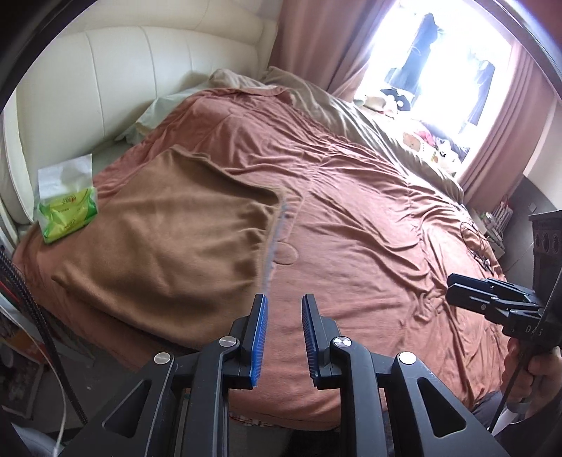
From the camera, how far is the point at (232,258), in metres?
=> I'd estimate 0.244 m.
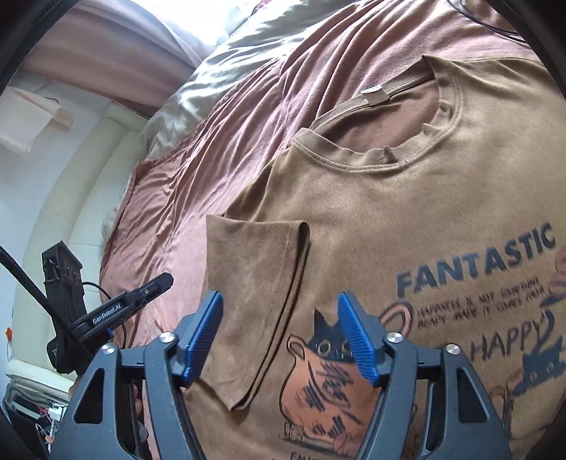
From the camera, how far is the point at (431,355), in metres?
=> I'd estimate 0.068 m.
